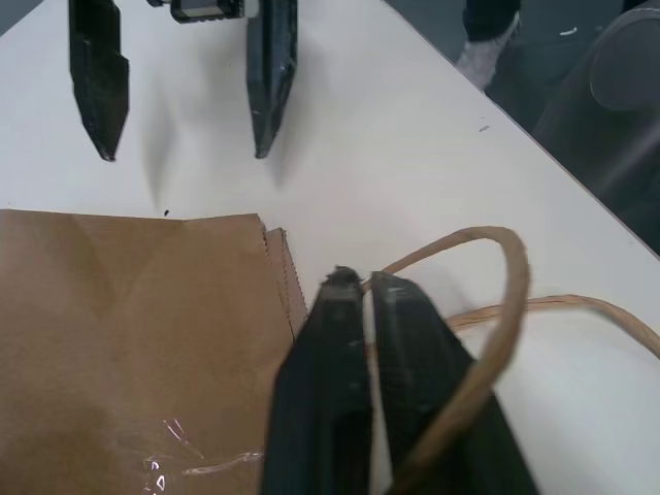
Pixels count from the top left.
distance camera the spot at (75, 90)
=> roughly 16.4 cm
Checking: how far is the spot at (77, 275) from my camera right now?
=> roughly 12.7 cm
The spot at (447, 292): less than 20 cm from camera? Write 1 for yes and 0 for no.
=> 1
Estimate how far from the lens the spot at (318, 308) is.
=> roughly 7.9 cm
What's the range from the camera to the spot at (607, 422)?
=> roughly 10.1 cm
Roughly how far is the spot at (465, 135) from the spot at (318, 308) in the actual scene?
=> roughly 10.6 cm
